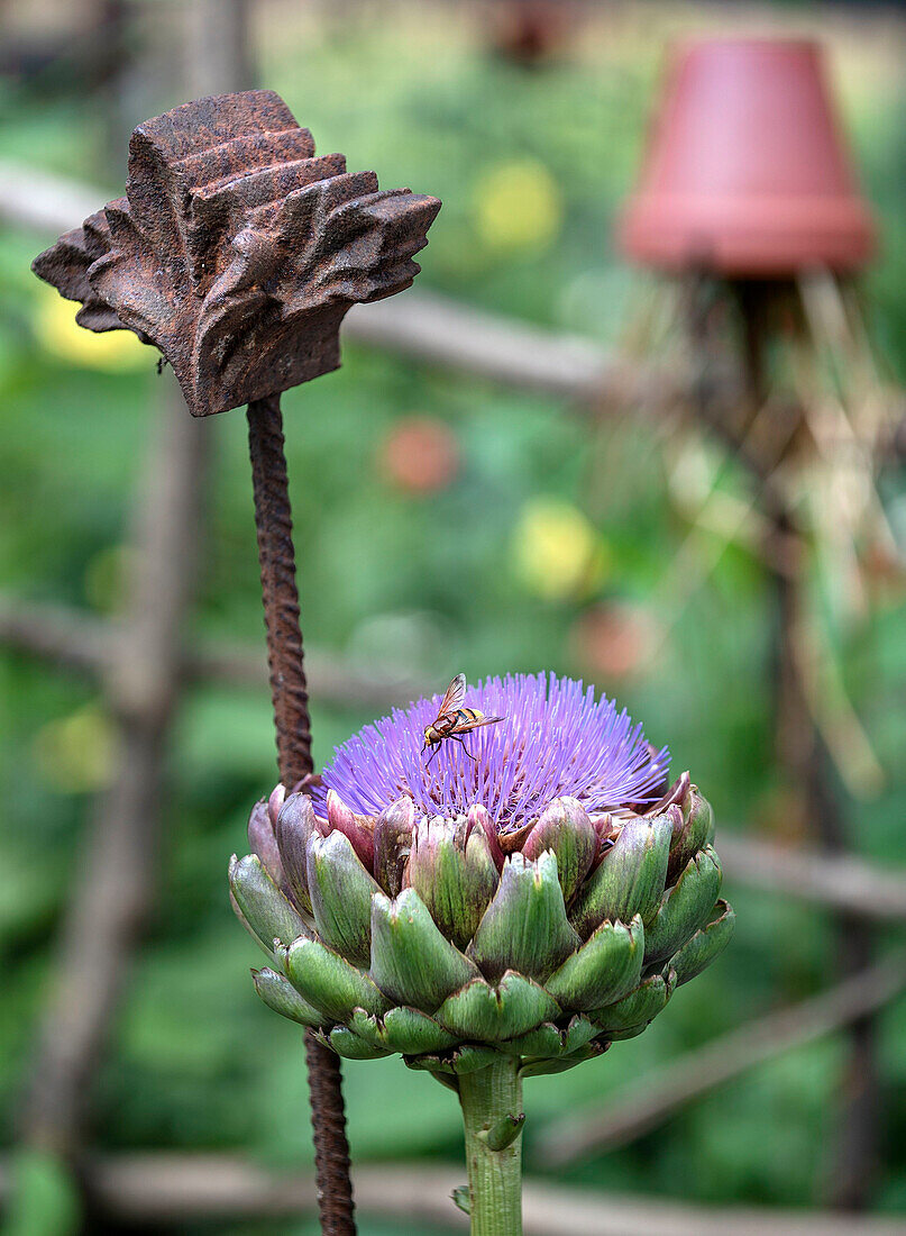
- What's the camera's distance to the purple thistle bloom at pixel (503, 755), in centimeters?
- 45.1 cm
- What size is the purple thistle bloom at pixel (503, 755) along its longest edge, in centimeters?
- 7.9 cm
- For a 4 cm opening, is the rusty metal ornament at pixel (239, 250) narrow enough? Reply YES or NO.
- NO
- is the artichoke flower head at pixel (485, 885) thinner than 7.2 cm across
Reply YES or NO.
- NO
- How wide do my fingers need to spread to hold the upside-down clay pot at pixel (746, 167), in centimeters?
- 10.6 cm
